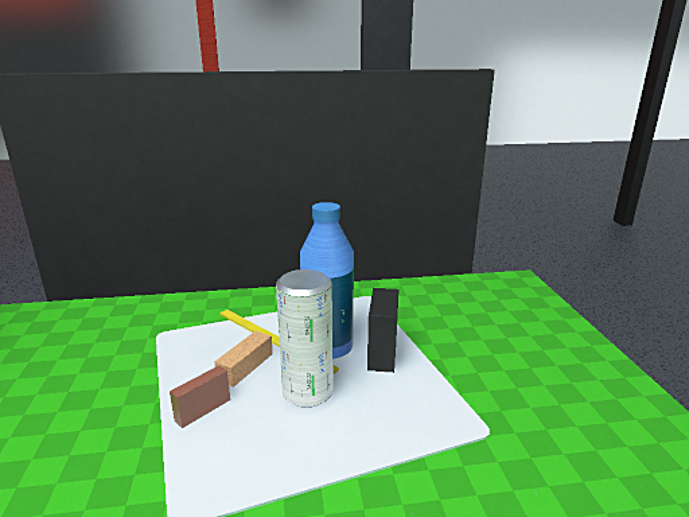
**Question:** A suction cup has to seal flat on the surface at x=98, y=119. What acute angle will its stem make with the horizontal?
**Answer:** approx. 0 degrees

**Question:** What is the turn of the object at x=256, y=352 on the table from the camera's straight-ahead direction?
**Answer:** approx. 29 degrees

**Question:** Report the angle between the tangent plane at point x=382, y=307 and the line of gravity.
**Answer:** approx. 90 degrees

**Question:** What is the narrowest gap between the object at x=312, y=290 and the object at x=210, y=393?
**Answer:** approx. 5.4 centimeters

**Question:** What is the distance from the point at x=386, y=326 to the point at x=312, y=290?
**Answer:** approx. 11.9 centimeters

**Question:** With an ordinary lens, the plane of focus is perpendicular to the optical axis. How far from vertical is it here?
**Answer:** approx. 24 degrees

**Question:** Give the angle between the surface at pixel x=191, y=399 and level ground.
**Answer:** approx. 89 degrees

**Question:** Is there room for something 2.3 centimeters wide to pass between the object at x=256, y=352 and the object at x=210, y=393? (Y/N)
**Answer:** N

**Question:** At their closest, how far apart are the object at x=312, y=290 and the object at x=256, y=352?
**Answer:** approx. 4.8 centimeters

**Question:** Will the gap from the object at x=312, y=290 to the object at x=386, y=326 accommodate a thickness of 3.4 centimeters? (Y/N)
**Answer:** Y

